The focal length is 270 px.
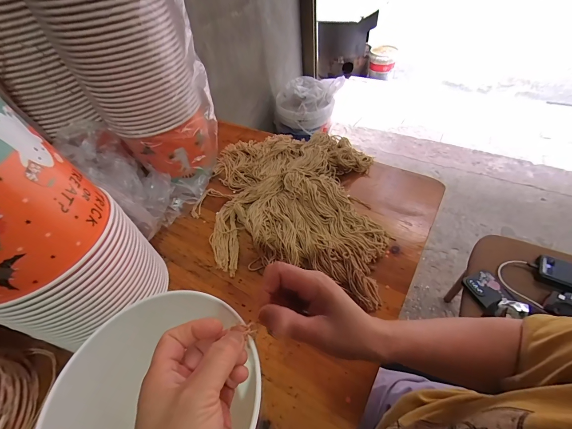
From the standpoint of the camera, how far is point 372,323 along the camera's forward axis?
0.246 meters

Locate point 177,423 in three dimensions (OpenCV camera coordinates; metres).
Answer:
(-0.058, 0.112, 0.143)

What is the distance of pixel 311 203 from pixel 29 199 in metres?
0.336

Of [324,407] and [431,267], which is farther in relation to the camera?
[431,267]

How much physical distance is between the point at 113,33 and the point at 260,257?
0.371m

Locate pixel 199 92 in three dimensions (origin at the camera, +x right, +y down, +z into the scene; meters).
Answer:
(-0.153, -0.216, 0.474)

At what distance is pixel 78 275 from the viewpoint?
271 mm

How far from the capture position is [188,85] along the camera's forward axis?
0.452 meters

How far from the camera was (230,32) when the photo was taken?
109.7 centimetres

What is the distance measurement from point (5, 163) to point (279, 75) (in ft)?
4.718

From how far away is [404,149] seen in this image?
5.327 ft

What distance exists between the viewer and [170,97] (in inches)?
17.04

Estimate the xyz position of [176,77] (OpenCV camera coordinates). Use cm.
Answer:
(-17.6, -22.0, 43.1)

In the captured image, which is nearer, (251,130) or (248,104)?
(251,130)

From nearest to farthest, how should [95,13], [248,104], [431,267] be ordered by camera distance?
[95,13] < [431,267] < [248,104]

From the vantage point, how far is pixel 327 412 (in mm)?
296

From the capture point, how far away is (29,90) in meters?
0.420

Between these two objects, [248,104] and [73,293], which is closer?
[73,293]

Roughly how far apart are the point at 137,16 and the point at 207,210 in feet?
0.992

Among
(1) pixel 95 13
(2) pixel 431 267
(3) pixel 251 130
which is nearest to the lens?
(1) pixel 95 13

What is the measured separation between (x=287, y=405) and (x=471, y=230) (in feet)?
4.119

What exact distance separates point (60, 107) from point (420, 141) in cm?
168.1

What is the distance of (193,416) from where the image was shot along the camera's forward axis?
0.481 ft
